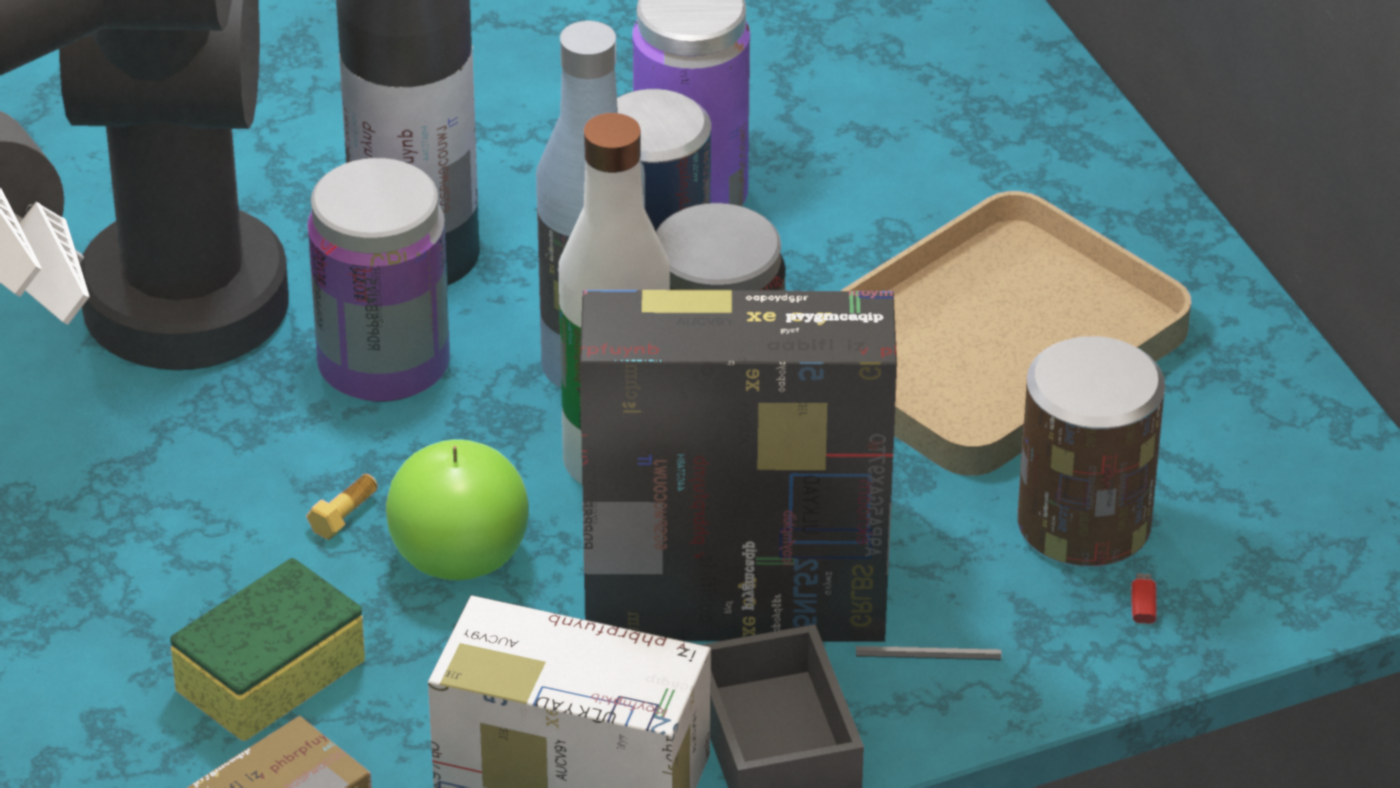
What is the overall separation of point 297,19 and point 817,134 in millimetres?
347

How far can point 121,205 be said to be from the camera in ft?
8.21

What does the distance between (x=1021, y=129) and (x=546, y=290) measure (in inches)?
14.75

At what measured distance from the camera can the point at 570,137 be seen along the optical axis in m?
2.42

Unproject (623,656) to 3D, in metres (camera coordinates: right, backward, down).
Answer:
(-0.039, -2.249, 0.134)

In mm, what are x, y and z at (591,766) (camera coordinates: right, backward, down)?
(-55, -2239, 189)

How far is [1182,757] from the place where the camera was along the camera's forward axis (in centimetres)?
305.6

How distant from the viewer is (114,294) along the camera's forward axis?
99.80 inches

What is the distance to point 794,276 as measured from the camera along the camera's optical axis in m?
2.60

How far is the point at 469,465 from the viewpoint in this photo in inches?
93.38

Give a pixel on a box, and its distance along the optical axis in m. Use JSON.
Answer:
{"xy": [737, 461], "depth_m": 2.286}

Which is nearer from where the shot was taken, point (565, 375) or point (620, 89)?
point (565, 375)

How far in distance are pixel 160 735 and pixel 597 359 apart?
1.024 ft

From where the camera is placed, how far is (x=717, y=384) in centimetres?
225.1

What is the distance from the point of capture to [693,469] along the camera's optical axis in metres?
2.29

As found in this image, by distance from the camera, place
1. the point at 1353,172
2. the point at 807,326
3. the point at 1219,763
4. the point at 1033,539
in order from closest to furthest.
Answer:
1. the point at 807,326
2. the point at 1033,539
3. the point at 1353,172
4. the point at 1219,763

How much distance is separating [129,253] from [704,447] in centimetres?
42.3

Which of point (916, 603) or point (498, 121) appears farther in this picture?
point (498, 121)
